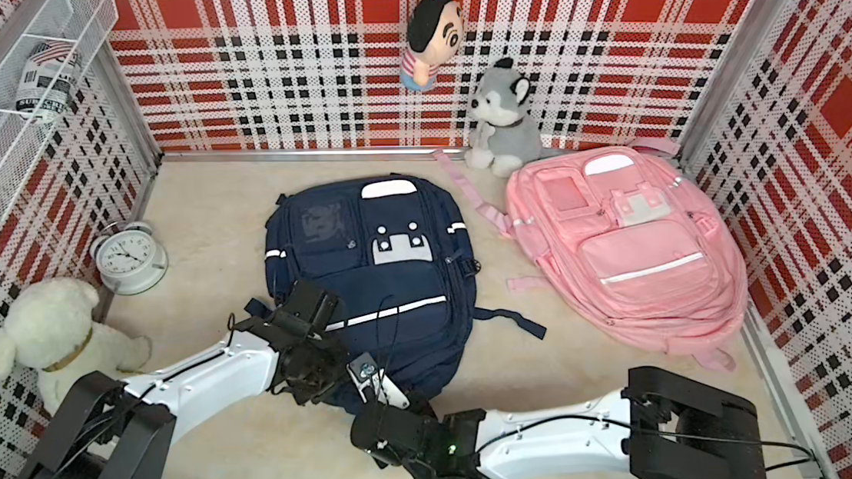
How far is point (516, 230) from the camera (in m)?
1.049
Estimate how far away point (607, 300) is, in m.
0.958
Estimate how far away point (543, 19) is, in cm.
104.5
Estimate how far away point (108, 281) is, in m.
1.010
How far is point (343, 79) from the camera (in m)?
1.153
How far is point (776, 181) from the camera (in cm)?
99.5
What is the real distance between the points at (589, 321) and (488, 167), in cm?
38.9
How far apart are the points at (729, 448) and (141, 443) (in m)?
0.472
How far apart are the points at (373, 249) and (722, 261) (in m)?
0.629
